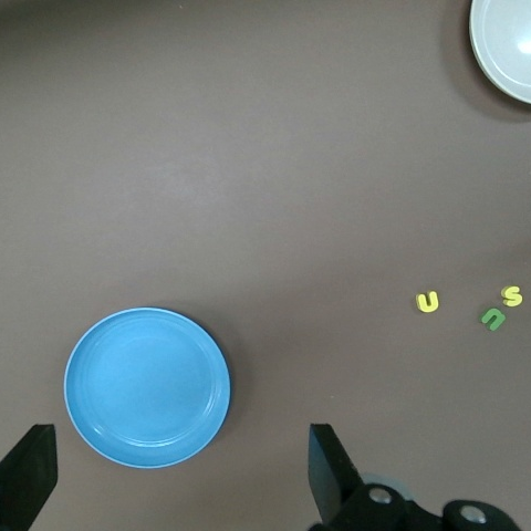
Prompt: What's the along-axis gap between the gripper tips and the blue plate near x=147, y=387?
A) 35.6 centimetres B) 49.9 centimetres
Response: A

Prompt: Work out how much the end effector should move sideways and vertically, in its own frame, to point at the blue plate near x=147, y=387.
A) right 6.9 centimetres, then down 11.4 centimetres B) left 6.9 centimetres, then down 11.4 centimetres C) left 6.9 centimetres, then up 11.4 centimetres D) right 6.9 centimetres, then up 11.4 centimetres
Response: B

